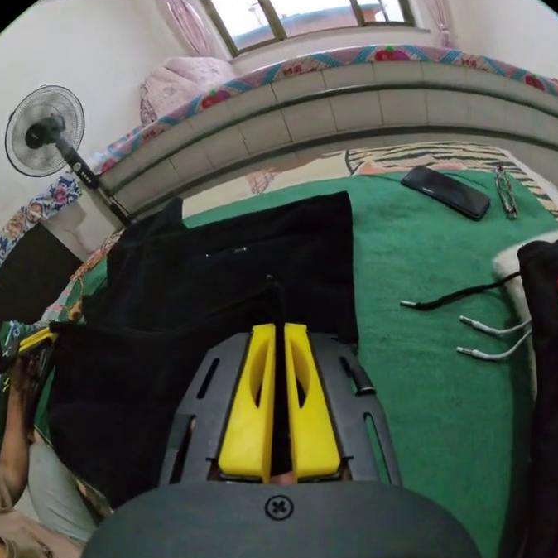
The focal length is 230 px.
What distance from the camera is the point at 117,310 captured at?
0.584 m

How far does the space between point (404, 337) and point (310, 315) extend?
0.487ft

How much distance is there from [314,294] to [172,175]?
1637 mm

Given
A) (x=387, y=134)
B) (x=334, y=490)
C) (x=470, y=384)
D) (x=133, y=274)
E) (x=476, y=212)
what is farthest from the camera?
(x=387, y=134)

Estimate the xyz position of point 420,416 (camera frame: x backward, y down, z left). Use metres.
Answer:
(-0.226, 0.165, -0.184)

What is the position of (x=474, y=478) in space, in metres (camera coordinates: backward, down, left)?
(-0.146, 0.223, -0.243)

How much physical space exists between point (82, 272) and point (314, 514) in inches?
62.82

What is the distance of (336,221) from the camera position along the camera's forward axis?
1.540 feet

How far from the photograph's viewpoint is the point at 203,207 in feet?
2.945

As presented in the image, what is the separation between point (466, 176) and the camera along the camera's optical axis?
1.611ft

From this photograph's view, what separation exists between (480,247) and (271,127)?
1.308 m

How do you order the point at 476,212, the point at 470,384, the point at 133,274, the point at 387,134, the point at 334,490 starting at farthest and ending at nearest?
the point at 387,134 > the point at 133,274 > the point at 476,212 > the point at 470,384 > the point at 334,490

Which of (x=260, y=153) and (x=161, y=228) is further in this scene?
(x=260, y=153)

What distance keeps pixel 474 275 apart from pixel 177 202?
0.887 m

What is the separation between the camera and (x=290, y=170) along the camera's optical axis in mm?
843

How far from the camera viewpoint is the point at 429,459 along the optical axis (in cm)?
18.6

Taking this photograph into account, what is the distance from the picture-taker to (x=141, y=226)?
77.9cm

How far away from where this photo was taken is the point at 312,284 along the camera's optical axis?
39.8 cm

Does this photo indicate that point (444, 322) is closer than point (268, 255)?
Yes

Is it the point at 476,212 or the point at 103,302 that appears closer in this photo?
the point at 476,212

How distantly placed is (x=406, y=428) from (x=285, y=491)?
0.912 feet

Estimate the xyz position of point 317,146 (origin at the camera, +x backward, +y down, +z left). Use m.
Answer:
(-1.294, -0.801, -0.217)

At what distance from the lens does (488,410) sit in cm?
19.3
